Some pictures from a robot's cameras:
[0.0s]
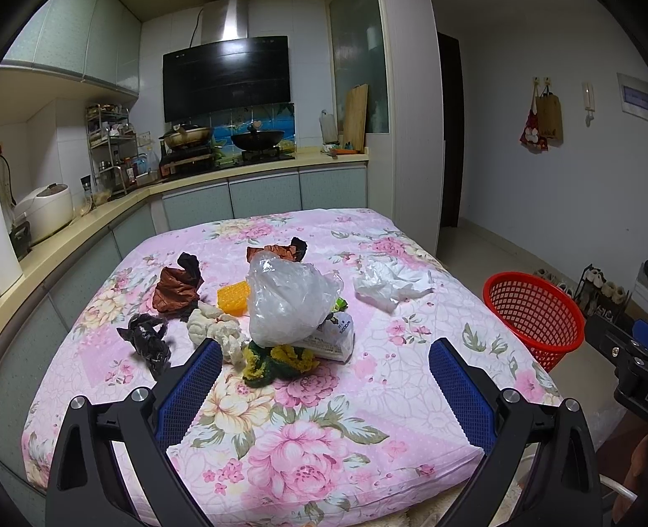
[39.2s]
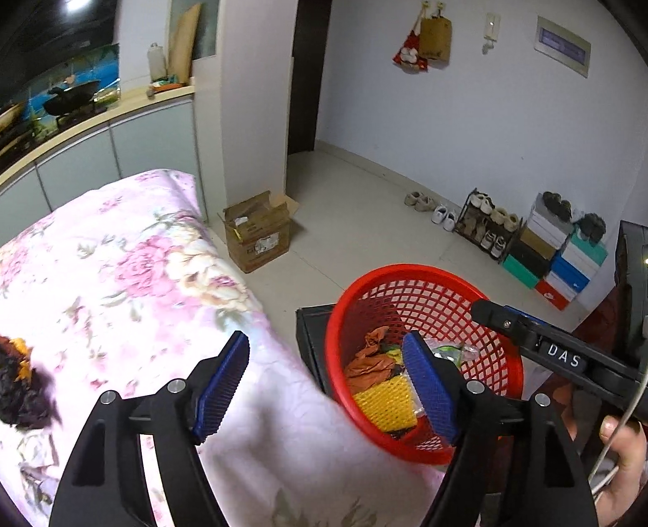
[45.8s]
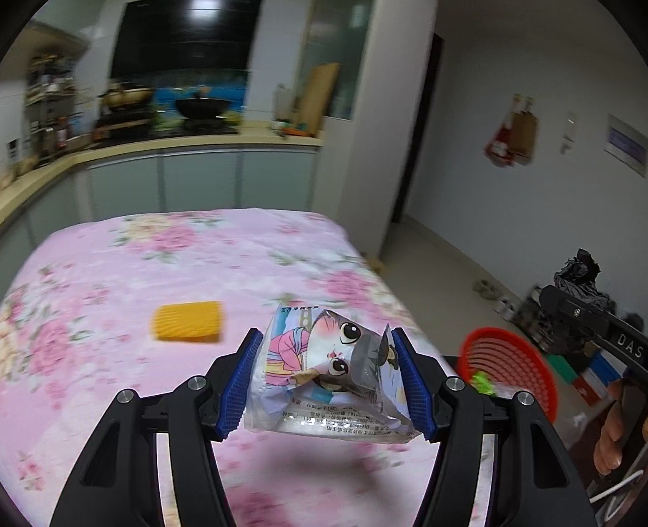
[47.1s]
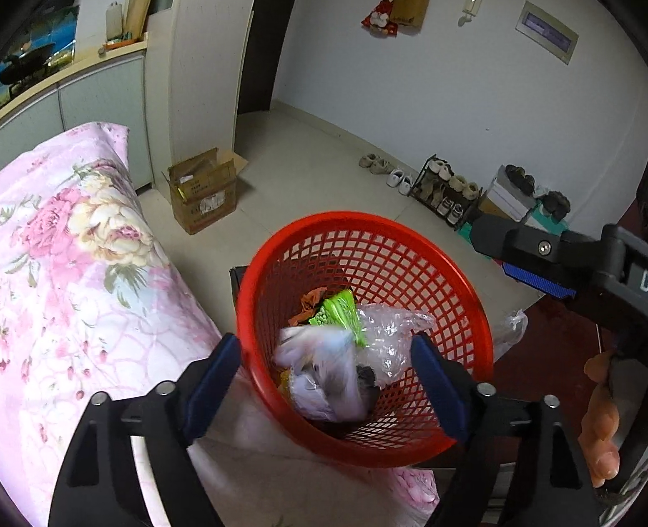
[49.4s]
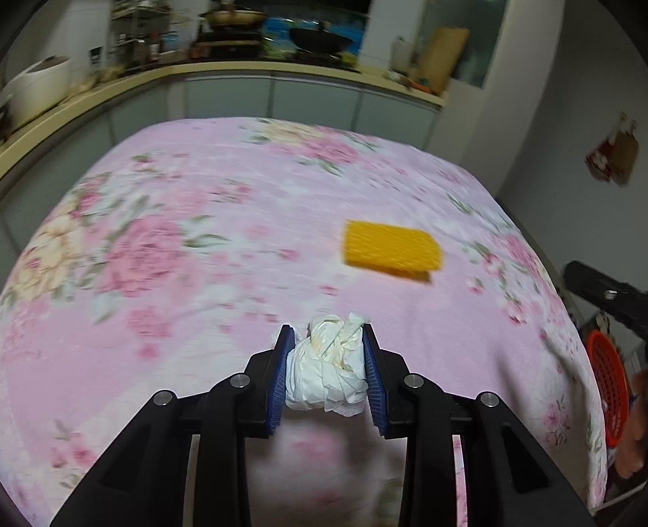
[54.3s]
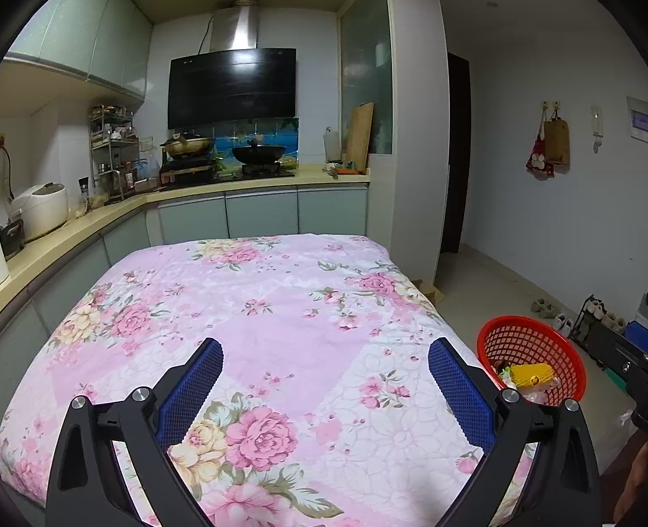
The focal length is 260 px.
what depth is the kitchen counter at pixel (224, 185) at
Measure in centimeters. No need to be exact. It's 114cm away.
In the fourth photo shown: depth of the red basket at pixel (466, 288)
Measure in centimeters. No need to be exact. It's about 21cm away.
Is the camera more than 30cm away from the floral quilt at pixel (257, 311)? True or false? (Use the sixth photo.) true
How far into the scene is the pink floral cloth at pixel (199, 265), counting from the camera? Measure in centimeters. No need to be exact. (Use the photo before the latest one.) Somewhere near 17cm.
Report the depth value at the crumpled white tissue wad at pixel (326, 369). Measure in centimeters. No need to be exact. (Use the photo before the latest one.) Its depth is about 10cm.
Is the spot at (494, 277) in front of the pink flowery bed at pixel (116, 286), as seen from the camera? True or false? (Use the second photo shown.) false
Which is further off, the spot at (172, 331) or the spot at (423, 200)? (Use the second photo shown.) The spot at (423, 200) is deeper.
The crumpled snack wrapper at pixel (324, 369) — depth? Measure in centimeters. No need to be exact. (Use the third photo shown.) Around 8cm.
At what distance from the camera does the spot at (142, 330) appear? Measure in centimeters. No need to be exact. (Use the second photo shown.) 16cm, roughly.
